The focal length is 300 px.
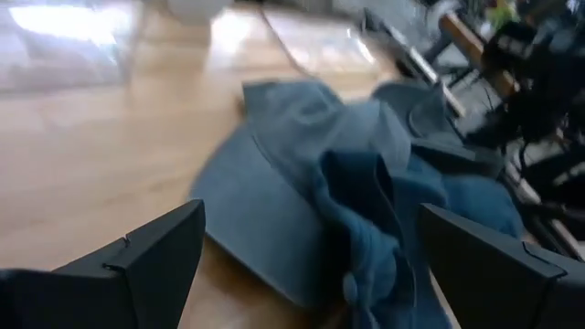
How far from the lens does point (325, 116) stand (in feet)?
0.92

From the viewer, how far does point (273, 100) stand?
29.5 centimetres

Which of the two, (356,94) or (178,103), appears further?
(356,94)

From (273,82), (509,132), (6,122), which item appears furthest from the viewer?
(509,132)

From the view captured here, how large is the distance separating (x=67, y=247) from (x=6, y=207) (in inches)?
1.59

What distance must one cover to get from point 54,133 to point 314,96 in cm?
22.0

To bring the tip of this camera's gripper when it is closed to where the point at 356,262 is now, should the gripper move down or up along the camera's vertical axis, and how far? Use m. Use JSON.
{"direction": "down", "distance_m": 0.044}

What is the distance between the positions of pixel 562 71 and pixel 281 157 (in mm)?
370

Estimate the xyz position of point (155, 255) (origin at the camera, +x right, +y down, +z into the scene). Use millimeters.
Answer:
(-33, 21, 70)

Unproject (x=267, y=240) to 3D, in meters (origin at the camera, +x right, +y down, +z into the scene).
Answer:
(-0.020, 0.054, 0.217)

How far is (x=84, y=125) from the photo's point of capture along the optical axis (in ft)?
0.74

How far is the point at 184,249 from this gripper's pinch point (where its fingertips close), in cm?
4.9

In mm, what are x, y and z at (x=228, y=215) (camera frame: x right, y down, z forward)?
(-49, 35, 216)

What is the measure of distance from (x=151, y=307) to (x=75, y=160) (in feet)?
0.62

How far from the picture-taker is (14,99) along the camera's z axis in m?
0.21

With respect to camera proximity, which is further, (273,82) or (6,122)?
(273,82)

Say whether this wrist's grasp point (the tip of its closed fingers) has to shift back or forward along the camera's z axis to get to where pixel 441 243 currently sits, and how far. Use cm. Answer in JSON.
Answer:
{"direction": "back", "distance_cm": 2.0}

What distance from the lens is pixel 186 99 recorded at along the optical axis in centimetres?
29.7

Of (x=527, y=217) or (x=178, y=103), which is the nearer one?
(x=178, y=103)

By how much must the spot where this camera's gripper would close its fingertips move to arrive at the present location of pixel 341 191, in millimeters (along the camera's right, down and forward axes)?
(28, 1, 134)

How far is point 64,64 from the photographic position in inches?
9.54

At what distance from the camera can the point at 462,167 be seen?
16.21 inches

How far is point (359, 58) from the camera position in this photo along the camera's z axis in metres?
0.61

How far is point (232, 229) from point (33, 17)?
0.819ft

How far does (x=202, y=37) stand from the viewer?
363 millimetres

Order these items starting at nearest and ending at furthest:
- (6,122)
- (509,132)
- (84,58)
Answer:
(6,122)
(84,58)
(509,132)
